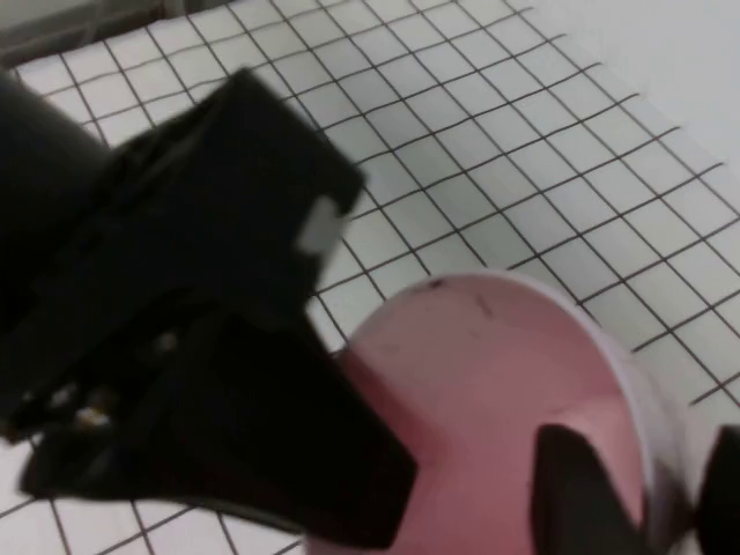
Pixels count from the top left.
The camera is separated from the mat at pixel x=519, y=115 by 581 mm.
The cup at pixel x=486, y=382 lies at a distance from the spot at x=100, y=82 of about 525 mm.
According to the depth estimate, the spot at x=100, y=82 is 575 mm from the camera.
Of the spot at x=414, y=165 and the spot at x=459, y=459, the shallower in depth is the spot at x=459, y=459.
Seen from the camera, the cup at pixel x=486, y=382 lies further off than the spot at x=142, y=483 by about 54 mm.
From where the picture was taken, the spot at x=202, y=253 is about 96 mm away.
